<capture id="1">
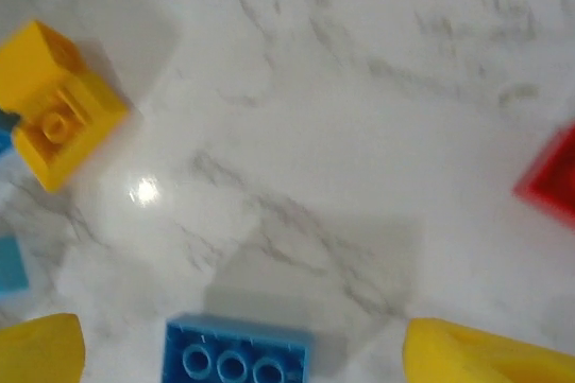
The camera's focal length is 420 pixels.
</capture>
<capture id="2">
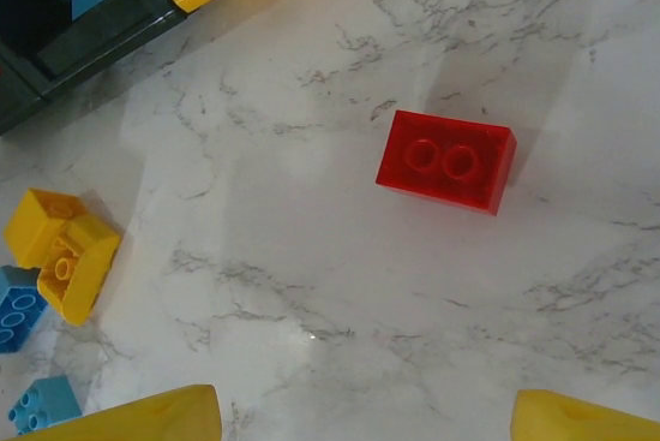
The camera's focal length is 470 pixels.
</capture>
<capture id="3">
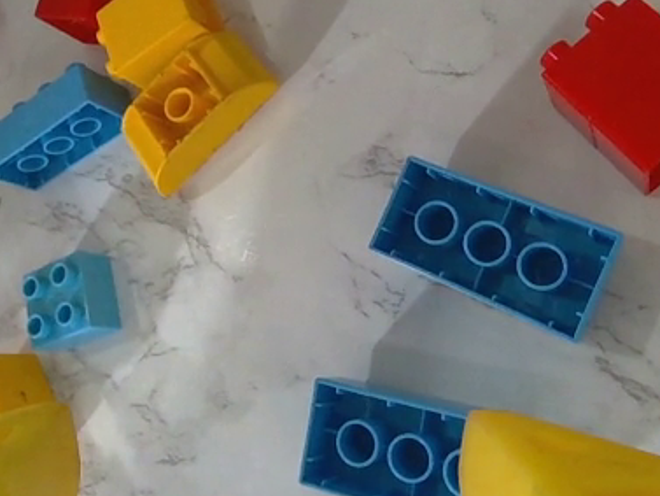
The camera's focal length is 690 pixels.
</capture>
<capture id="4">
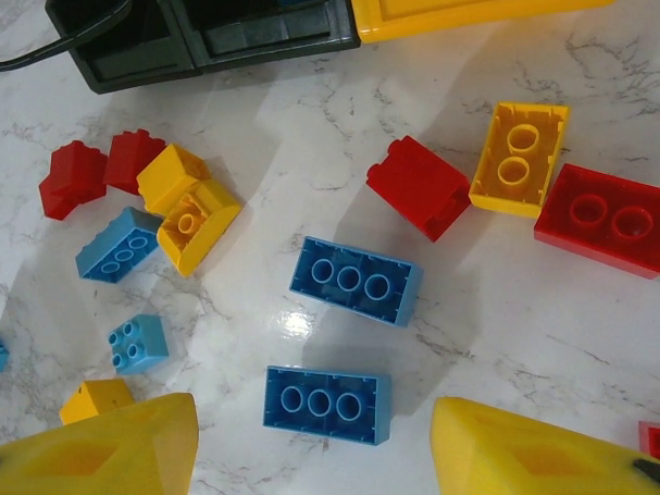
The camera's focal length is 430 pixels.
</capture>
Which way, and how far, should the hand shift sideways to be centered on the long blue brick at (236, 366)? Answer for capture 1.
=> 3 mm left.
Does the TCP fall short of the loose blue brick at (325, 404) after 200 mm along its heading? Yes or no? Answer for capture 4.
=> No.
